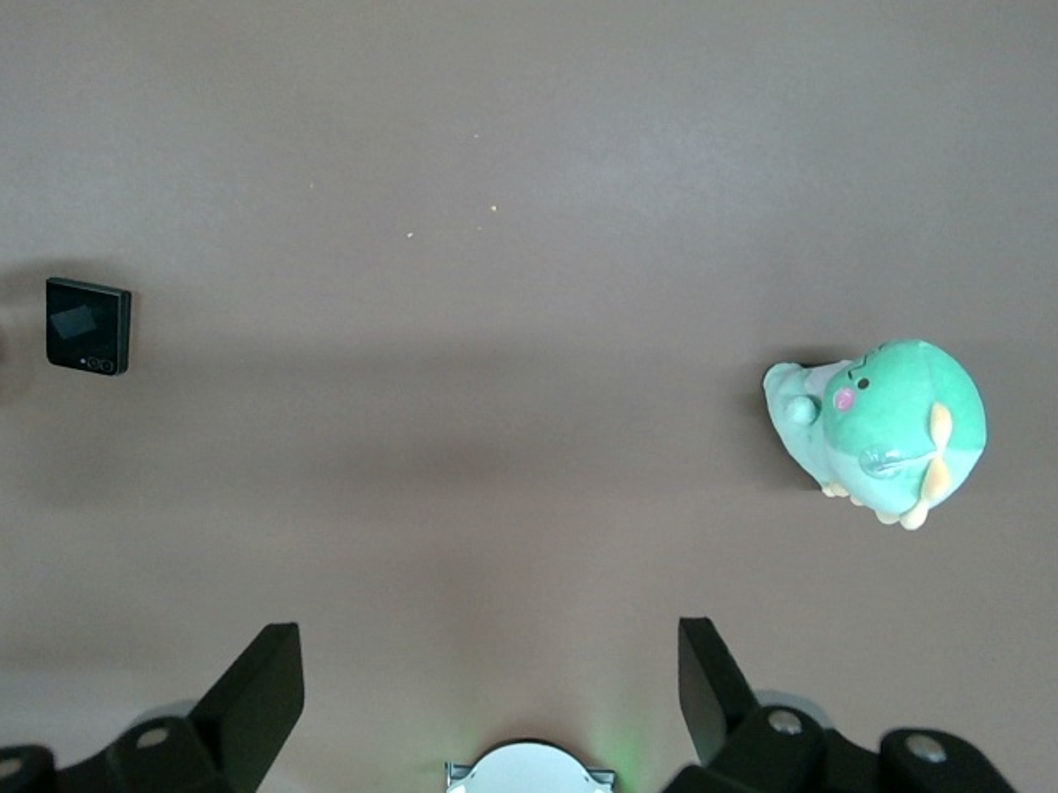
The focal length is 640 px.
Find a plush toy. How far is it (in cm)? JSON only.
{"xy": [883, 425], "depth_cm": 43.0}
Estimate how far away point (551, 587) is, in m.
0.656
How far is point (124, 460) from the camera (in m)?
0.650
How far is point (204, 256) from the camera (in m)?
0.597
